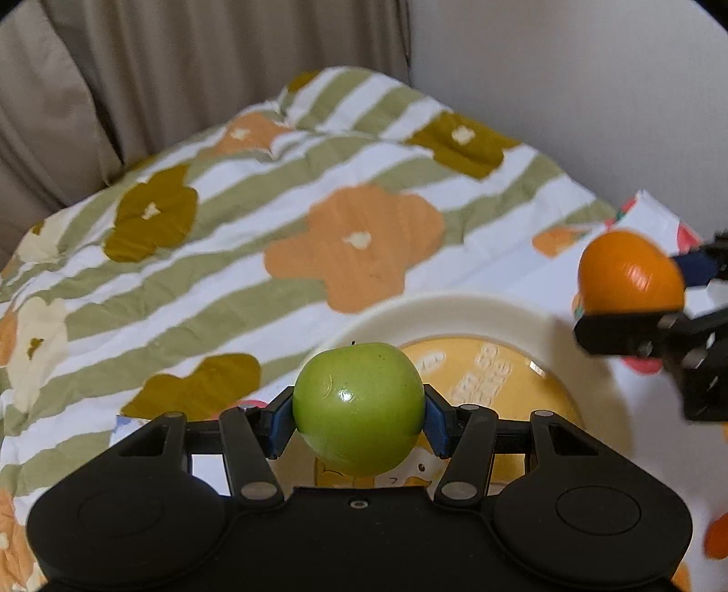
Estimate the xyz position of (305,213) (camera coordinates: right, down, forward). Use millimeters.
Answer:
(-92, -177, 563)

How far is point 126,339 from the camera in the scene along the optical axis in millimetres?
483

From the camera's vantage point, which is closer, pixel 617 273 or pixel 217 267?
pixel 617 273

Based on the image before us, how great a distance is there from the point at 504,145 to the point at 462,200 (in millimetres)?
191

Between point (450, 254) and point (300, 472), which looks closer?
point (300, 472)

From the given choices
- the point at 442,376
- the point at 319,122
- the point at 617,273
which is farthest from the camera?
the point at 319,122

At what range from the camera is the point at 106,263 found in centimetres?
56.9

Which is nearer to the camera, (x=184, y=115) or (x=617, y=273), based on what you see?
(x=617, y=273)

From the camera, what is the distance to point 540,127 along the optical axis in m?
0.732

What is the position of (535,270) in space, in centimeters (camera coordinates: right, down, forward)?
(14.4, -3.7, 25.1)

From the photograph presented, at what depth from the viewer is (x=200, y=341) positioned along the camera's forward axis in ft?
1.517

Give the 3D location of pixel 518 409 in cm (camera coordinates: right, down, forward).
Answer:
(9.5, 5.6, 18.3)

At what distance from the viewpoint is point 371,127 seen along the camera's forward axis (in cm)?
73.9

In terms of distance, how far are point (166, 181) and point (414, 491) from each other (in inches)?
30.47

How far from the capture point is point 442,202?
543 mm

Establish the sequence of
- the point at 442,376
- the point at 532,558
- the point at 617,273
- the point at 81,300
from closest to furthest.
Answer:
the point at 532,558 < the point at 617,273 < the point at 442,376 < the point at 81,300

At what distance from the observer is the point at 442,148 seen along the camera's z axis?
65.1cm

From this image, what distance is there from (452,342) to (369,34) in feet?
4.018

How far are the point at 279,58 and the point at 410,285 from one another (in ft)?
3.057

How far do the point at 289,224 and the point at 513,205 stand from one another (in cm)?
38.8

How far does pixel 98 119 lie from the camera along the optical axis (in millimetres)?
568

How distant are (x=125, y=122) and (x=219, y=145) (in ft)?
1.096

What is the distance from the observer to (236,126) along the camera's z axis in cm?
78.3
